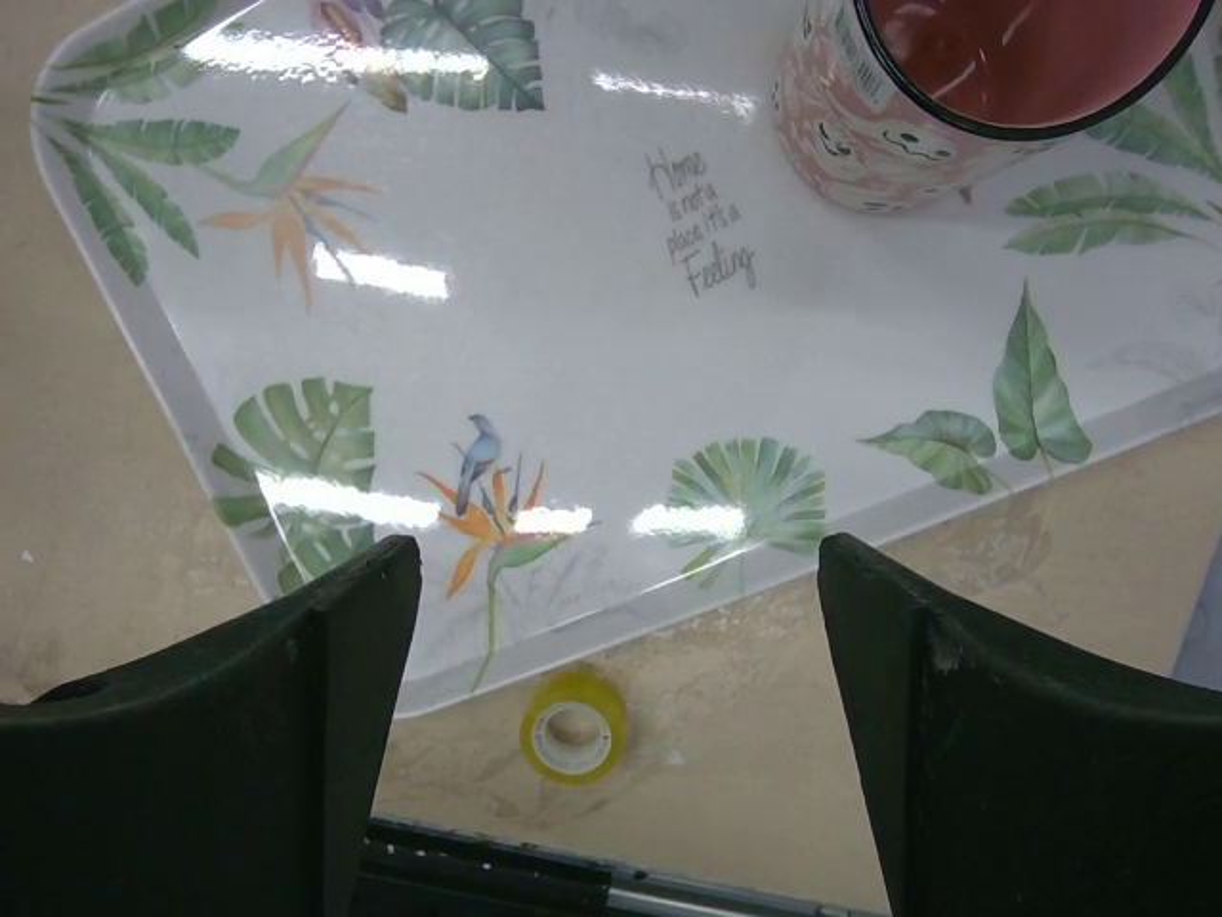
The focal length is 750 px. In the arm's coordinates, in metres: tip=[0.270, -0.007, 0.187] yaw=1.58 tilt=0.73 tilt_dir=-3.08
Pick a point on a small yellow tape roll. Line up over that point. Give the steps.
Small yellow tape roll: at (579, 692)
Going straight down, the gripper lands at: (642, 440)
Offset right in the picture: about -0.028 m
Offset up in the picture: about -0.113 m
Picture right, in the arm's axes = (cos(yaw), sin(yaw)) = (cos(1.58), sin(1.58)) = (-0.009, 1.000)
Picture up, in the arm's axes = (-sin(yaw), cos(yaw)) = (-1.000, -0.009)
Move = offset right * picture right + offset up * picture up = -0.028 * (-0.009, 1.000) + (-0.113) * (-1.000, -0.009) = (0.113, -0.027) m
New position = tip + move = (0.270, -0.007) + (0.113, -0.027) = (0.383, -0.034) m
Length of the move = sqrt(0.113^2 + (-0.027)^2) = 0.116 m
Lined up before moving (within 0.02 m)? 0.116 >= 0.02, so no
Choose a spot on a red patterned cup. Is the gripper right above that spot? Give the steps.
Red patterned cup: at (905, 100)
Going straight down, the gripper lands at: (642, 440)
Offset right in the picture: about 0.067 m
Offset up in the picture: about 0.097 m
Picture right, in the arm's axes = (cos(yaw), sin(yaw)) = (cos(1.58), sin(1.58)) = (-0.009, 1.000)
Picture up, in the arm's axes = (-sin(yaw), cos(yaw)) = (-1.000, -0.009)
Move = offset right * picture right + offset up * picture up = 0.067 * (-0.009, 1.000) + 0.097 * (-1.000, -0.009) = (-0.098, 0.066) m
New position = tip + move = (0.270, -0.007) + (-0.098, 0.066) = (0.172, 0.059) m
Length of the move = sqrt((-0.098)^2 + 0.066^2) = 0.118 m
Lined up (within 0.02 m)? 0.118 >= 0.02, so no
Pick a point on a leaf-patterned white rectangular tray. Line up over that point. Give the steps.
Leaf-patterned white rectangular tray: at (482, 277)
Going straight down, the gripper lands at: (642, 440)
Offset right in the picture: about -0.065 m
Offset up in the picture: about 0.067 m
Picture right, in the arm's axes = (cos(yaw), sin(yaw)) = (cos(1.58), sin(1.58)) = (-0.009, 1.000)
Picture up, in the arm's axes = (-sin(yaw), cos(yaw)) = (-1.000, -0.009)
Move = offset right * picture right + offset up * picture up = -0.065 * (-0.009, 1.000) + 0.067 * (-1.000, -0.009) = (-0.066, -0.066) m
New position = tip + move = (0.270, -0.007) + (-0.066, -0.066) = (0.204, -0.073) m
Length of the move = sqrt((-0.066)^2 + (-0.066)^2) = 0.093 m
Lined up before moving (within 0.02 m)? 0.093 >= 0.02, so no
